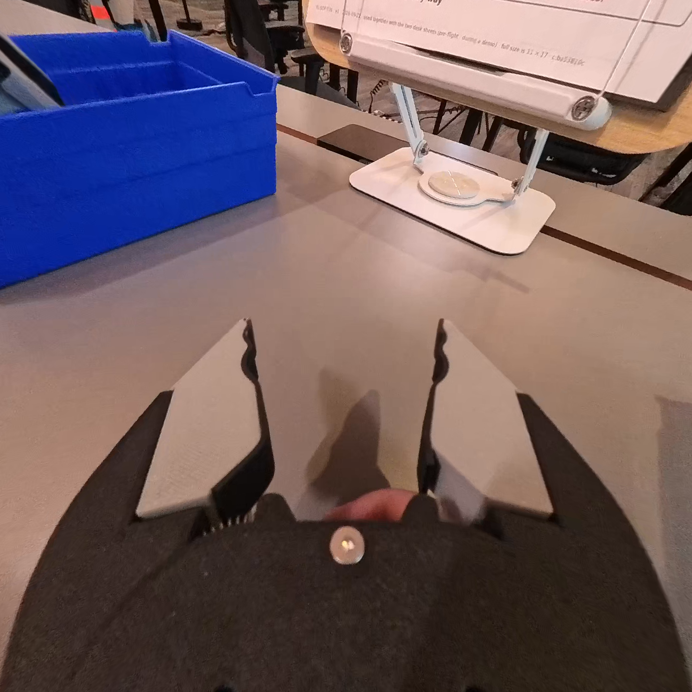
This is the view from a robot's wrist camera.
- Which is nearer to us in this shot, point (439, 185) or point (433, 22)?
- Between point (433, 22) and point (439, 185), the nearer to the camera turns out to be point (433, 22).
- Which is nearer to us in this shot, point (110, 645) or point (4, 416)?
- Between point (4, 416) and point (110, 645), the nearer to the camera turns out to be point (110, 645).
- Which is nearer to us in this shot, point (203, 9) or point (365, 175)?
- Between point (365, 175) and point (203, 9), the nearer to the camera turns out to be point (365, 175).
